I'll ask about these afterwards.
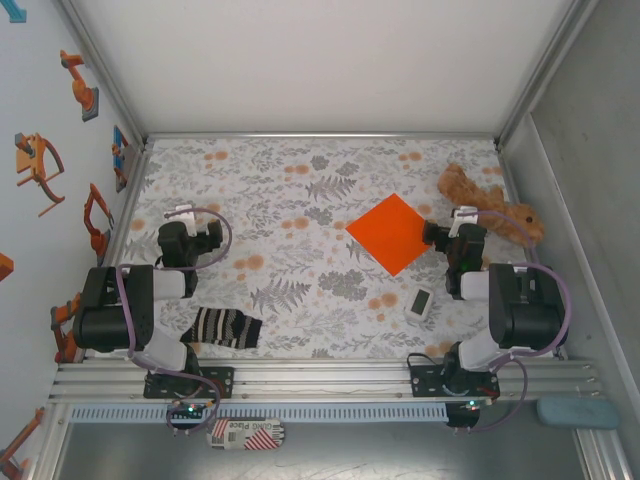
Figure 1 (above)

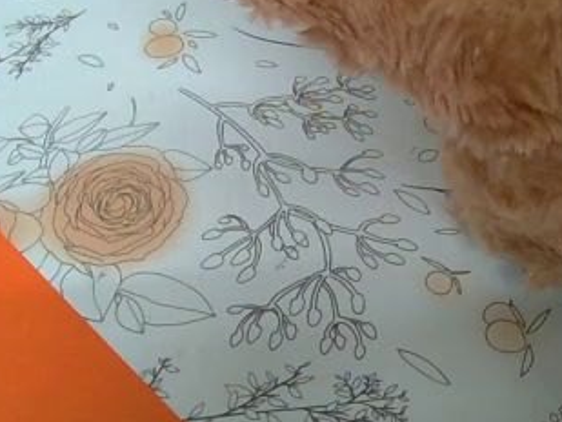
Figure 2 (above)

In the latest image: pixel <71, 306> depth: 18.1 centimeters
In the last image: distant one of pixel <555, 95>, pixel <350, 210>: Pixel <350, 210>
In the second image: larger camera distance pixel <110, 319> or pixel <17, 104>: Pixel <17, 104>
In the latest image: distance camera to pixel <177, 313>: 17.9 centimeters
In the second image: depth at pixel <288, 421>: 16.2 centimeters
